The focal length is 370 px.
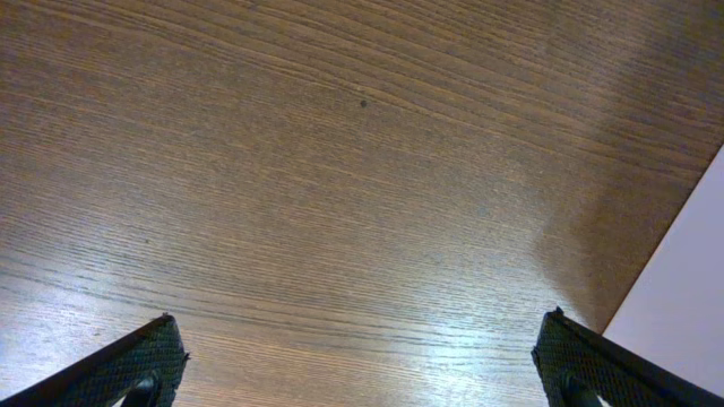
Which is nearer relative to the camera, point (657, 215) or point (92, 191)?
point (92, 191)

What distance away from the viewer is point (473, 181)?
0.745ft

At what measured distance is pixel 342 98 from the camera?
0.206 m

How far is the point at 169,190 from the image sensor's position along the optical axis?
8.42 inches

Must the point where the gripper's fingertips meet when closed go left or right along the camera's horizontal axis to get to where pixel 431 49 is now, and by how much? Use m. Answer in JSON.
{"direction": "right", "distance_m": 0.038}

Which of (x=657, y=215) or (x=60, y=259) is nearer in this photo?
(x=60, y=259)

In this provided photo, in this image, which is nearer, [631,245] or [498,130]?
[498,130]

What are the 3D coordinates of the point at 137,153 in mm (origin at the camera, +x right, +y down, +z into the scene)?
(-128, -29, 206)

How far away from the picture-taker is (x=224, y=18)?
0.619 feet

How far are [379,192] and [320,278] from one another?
0.226 feet

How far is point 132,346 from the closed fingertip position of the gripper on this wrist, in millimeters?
51

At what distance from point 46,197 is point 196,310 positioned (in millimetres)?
108

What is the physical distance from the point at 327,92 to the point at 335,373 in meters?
0.195

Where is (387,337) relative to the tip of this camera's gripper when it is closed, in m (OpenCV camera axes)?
(0.018, 0.060, 0.164)

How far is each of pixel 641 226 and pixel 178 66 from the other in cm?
30.6

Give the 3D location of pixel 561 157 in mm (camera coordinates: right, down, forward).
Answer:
(123, -29, 227)

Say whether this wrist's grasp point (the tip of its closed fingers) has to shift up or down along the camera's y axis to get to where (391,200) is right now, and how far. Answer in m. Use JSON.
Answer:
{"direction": "up", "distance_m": 0.036}

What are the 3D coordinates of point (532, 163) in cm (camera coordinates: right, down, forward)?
(10.5, -2.5, 22.7)

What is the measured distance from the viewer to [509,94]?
0.212m

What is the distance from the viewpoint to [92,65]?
0.624ft

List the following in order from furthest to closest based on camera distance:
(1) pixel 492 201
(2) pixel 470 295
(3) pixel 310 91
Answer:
1. (2) pixel 470 295
2. (1) pixel 492 201
3. (3) pixel 310 91

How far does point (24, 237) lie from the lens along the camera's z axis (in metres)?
0.216

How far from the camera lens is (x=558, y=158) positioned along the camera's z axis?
0.227 metres

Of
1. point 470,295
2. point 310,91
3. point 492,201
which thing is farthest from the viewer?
point 470,295

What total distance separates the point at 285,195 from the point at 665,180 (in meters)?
0.245

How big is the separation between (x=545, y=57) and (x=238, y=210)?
200mm

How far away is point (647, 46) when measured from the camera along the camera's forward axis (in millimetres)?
210
